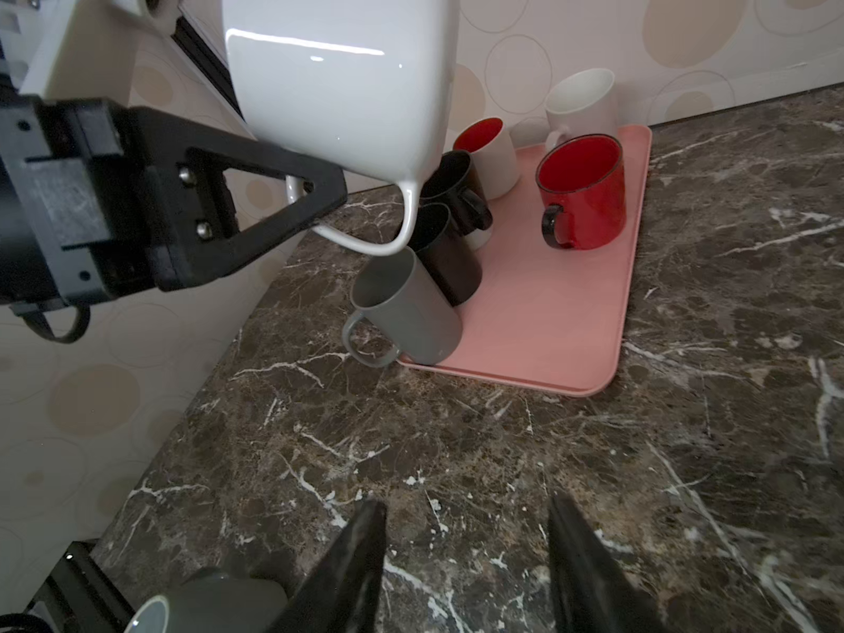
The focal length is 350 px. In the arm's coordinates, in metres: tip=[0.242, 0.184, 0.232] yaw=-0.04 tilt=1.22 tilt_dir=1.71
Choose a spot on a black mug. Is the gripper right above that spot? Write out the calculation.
Black mug: at (453, 190)
Spot straight below the gripper: (601, 590)
Error right in the image ~ -0.063 m
Error up in the image ~ 0.358 m
Image right, in the arm's axes = (cos(yaw), sin(yaw)) = (cos(-0.04), sin(-0.04)) = (0.999, -0.040)
Image up, in the arm's axes = (-sin(yaw), cos(yaw)) = (0.040, 0.999)
Move = error right * image right + error up * image up = -0.063 * (0.999, -0.040) + 0.358 * (0.040, 0.999) = (-0.049, 0.360) m
Target = tip + move = (0.242, 0.184) + (-0.049, 0.360) = (0.193, 0.544) m
Length of the move = sqrt((-0.049)**2 + 0.360**2) = 0.363 m
Lined up (within 0.02 m)? 0.363 >= 0.02, so no
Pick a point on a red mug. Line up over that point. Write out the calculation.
Red mug: at (590, 194)
Spot straight below the gripper: (601, 590)
Error right in the image ~ 0.077 m (measured parallel to the ground, though from here the point appears left of the landing spot)
Error up in the image ~ 0.288 m
Image right, in the arm's axes = (cos(yaw), sin(yaw)) = (cos(-0.04), sin(-0.04)) = (0.999, -0.040)
Image up, in the arm's axes = (-sin(yaw), cos(yaw)) = (0.040, 0.999)
Move = error right * image right + error up * image up = 0.077 * (0.999, -0.040) + 0.288 * (0.040, 0.999) = (0.088, 0.285) m
Target = tip + move = (0.242, 0.184) + (0.088, 0.285) = (0.330, 0.469) m
Length of the move = sqrt(0.088**2 + 0.285**2) = 0.298 m
Lined up before moving (within 0.02 m)? 0.298 >= 0.02, so no
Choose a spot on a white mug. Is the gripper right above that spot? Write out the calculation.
White mug: at (341, 71)
Spot straight below the gripper: (601, 590)
Error right in the image ~ -0.017 m
Error up in the image ~ 0.136 m
Image right, in the arm's axes = (cos(yaw), sin(yaw)) = (cos(-0.04), sin(-0.04)) = (0.999, -0.040)
Image up, in the arm's axes = (-sin(yaw), cos(yaw)) = (0.040, 0.999)
Move = error right * image right + error up * image up = -0.017 * (0.999, -0.040) + 0.136 * (0.040, 0.999) = (-0.012, 0.137) m
Target = tip + move = (0.242, 0.184) + (-0.012, 0.137) = (0.230, 0.321) m
Length of the move = sqrt((-0.012)**2 + 0.137**2) = 0.138 m
Lined up (within 0.02 m)? 0.138 >= 0.02, so no
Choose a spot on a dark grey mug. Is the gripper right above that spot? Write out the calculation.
Dark grey mug: at (397, 297)
Spot straight below the gripper: (601, 590)
Error right in the image ~ -0.116 m
Error up in the image ~ 0.209 m
Image right, in the arm's axes = (cos(yaw), sin(yaw)) = (cos(-0.04), sin(-0.04)) = (0.999, -0.040)
Image up, in the arm's axes = (-sin(yaw), cos(yaw)) = (0.040, 0.999)
Move = error right * image right + error up * image up = -0.116 * (0.999, -0.040) + 0.209 * (0.040, 0.999) = (-0.108, 0.213) m
Target = tip + move = (0.242, 0.184) + (-0.108, 0.213) = (0.134, 0.397) m
Length of the move = sqrt((-0.108)**2 + 0.213**2) = 0.239 m
Lined up (within 0.02 m)? 0.239 >= 0.02, so no
